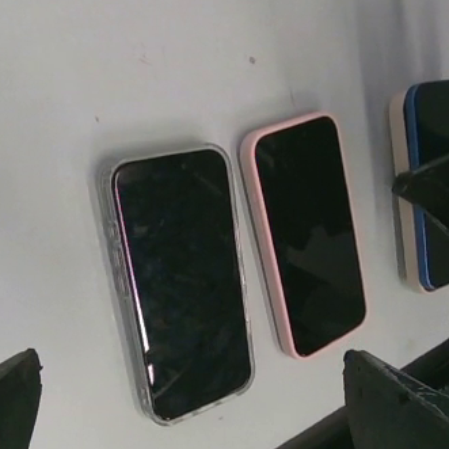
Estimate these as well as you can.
[INFO] farther one between the blue phone at (433, 117) and the glossy phone at (295, 175): The blue phone.
[INFO] the glossy phone at (295, 175) end-to-end length: 148 millimetres.
[INFO] sensor-to-pink case at (247, 151) distance: 303 millimetres.
